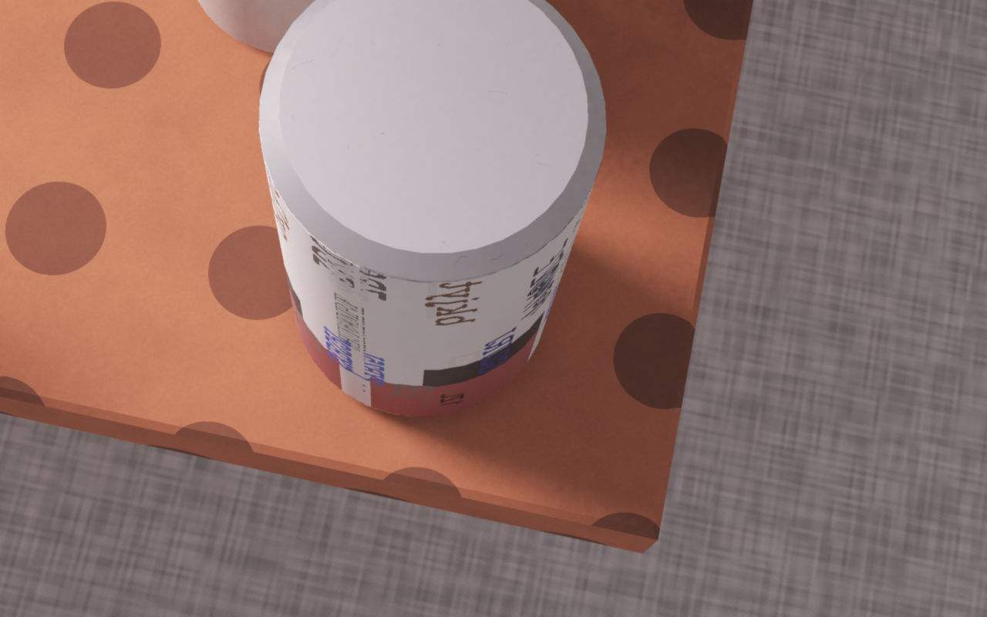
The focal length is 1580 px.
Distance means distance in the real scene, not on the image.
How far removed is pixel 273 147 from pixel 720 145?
172mm

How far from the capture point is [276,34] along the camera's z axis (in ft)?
1.367

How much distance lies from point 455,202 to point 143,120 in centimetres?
16.0

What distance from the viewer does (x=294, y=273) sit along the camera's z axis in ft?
1.109

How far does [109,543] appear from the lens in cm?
115.4

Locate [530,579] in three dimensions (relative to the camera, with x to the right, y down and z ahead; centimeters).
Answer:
(2.8, 20.1, 116.7)

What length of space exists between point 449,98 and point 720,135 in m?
0.152

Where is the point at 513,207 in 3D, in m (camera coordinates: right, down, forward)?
(0.004, -0.019, 0.291)

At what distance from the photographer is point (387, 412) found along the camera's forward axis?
15.64 inches

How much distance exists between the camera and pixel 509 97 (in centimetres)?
29.7

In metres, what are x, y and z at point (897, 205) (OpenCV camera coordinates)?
(0.326, -0.083, 1.272)

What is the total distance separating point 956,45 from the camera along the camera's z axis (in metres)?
1.317

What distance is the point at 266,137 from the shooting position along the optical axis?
29.5 cm

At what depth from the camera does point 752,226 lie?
125.9 centimetres

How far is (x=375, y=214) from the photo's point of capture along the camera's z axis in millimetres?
289

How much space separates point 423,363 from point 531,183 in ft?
0.227

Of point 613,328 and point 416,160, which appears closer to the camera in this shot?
point 416,160

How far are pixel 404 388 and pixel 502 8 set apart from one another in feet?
0.344

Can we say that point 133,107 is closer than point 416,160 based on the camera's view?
No

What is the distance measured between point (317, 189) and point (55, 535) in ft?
3.051

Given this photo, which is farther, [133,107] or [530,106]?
[133,107]
